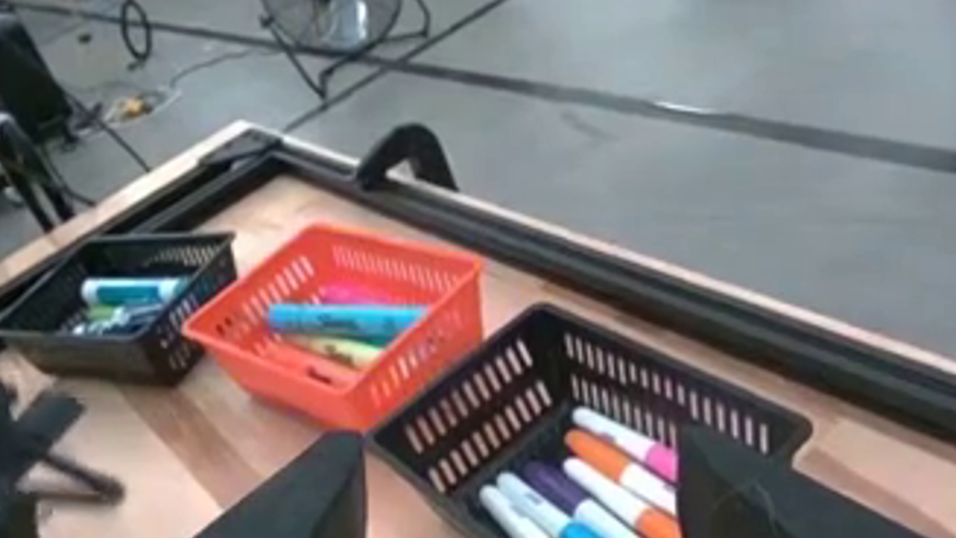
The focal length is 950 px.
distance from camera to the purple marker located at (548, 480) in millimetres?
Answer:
421
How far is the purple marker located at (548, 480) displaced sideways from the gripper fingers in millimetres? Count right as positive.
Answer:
41
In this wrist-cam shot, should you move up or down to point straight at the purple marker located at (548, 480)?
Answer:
down
